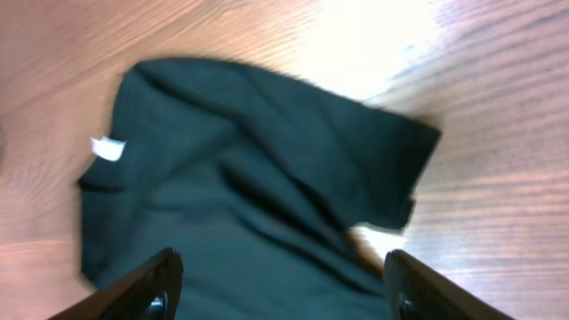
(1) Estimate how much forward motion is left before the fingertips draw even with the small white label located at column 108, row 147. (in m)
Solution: 0.271 m more.
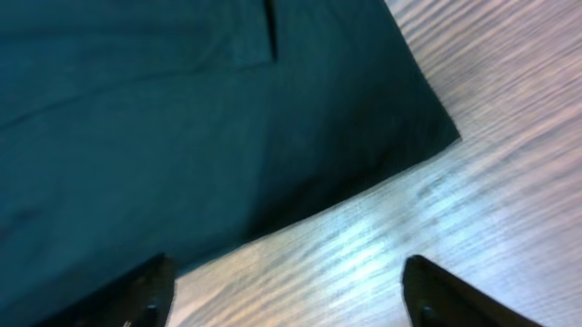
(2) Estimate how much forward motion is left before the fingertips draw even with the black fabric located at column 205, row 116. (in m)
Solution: 0.095 m more.
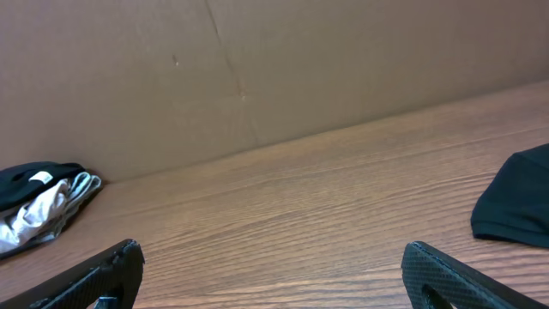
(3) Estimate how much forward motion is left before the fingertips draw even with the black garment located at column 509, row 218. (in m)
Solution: 0.161 m more.
